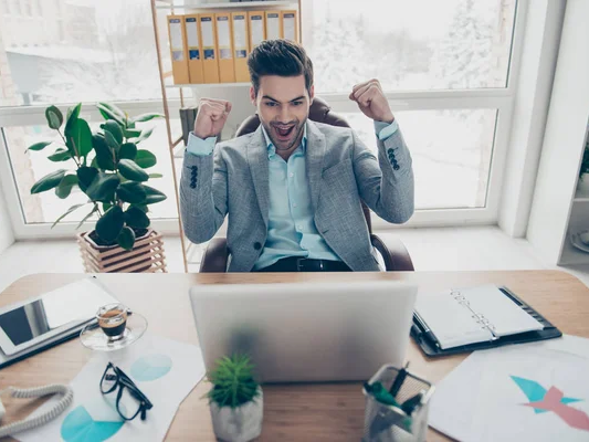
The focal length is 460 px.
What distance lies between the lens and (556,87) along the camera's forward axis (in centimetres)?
277

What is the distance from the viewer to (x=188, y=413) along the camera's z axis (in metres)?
0.80

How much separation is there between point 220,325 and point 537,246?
2763 mm

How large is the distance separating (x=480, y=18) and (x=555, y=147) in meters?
0.94

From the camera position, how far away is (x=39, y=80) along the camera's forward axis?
302 cm

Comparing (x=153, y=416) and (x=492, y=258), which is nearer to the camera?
(x=153, y=416)

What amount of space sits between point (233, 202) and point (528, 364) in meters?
1.01

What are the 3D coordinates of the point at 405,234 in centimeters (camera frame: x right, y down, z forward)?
(78, 10, 327)

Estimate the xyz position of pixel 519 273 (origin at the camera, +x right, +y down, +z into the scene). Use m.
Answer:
(0.60, 0.14, 1.24)

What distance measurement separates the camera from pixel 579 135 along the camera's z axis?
255cm

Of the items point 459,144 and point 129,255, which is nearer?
point 129,255

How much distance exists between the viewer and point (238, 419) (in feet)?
2.33

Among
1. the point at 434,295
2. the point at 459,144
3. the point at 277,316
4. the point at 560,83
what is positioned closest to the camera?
the point at 277,316

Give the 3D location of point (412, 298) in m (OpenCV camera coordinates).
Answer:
(0.20, 0.13, 0.77)

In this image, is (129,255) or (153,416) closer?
(153,416)

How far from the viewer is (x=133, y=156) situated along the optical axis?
6.88 ft

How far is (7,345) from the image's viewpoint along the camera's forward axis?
0.97 m

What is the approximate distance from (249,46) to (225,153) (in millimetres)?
1020

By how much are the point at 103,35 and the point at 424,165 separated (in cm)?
236

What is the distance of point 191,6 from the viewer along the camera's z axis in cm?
234

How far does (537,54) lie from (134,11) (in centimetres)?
248

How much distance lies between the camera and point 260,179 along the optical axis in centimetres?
157

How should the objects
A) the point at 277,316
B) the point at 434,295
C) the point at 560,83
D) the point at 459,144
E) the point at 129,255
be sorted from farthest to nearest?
1. the point at 459,144
2. the point at 560,83
3. the point at 129,255
4. the point at 434,295
5. the point at 277,316
